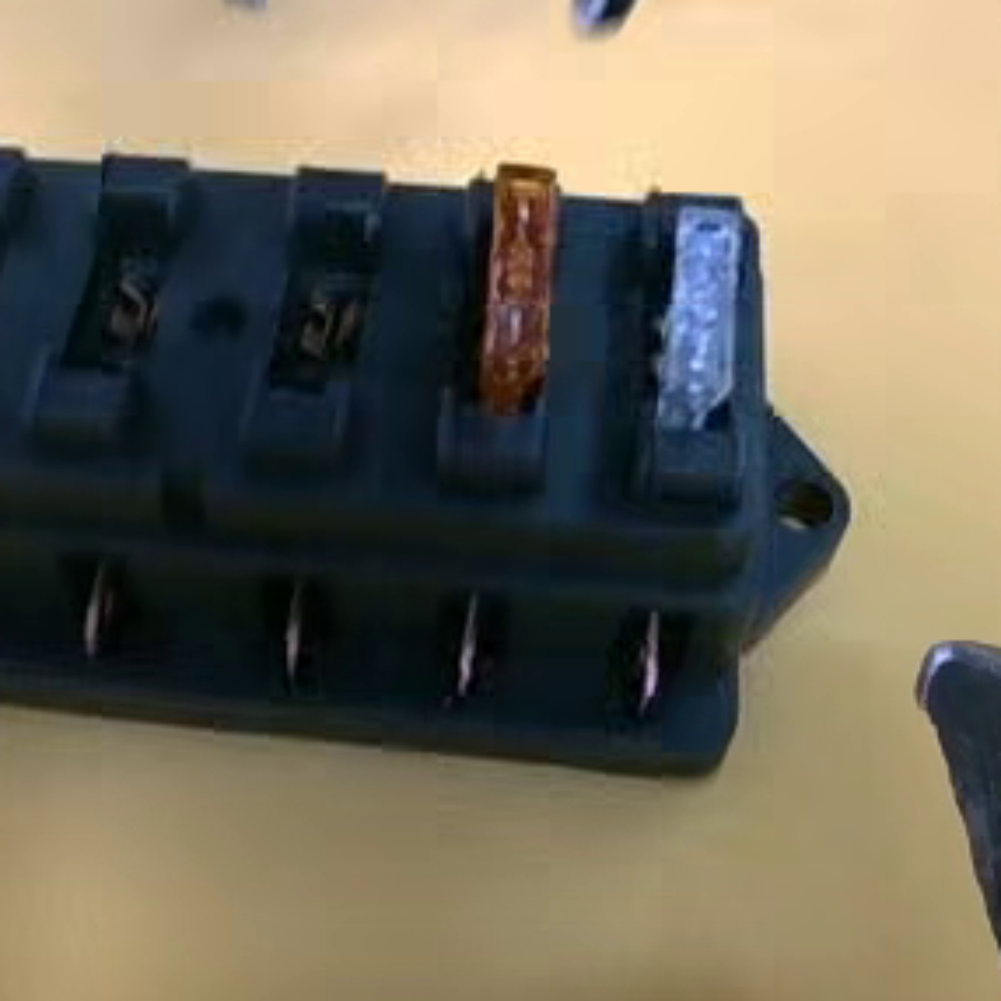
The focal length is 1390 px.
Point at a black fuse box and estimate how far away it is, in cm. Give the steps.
Pixel: (134, 425)
Edges: (233, 727), (278, 176)
Apparent size = sqrt((278 - 233)^2 + (727 - 176)^2) = 553 px
Real size ≈ 4.9 cm
Depth = focal length * real size / apparent size = 1390 * 4.9 / 553 = 12.3 cm
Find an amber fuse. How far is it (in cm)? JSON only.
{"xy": [523, 243], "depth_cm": 11.2}
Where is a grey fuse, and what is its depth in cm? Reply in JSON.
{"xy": [694, 358], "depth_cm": 10.8}
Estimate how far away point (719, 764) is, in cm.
11.9
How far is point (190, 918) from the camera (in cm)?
11.9
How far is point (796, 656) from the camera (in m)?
0.128
